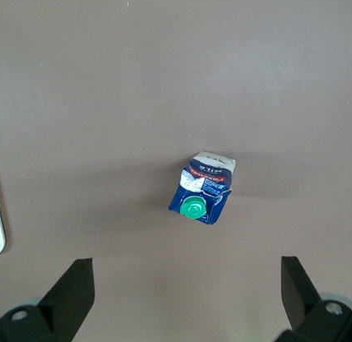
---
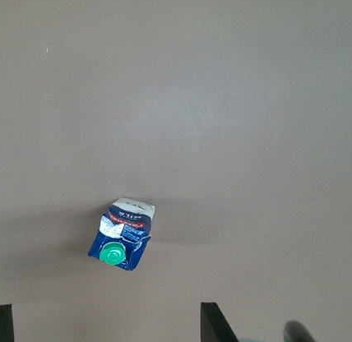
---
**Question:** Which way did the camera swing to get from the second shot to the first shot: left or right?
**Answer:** Left.

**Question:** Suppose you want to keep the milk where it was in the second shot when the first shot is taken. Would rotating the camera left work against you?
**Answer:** Yes.

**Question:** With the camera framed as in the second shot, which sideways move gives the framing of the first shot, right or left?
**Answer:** Left.

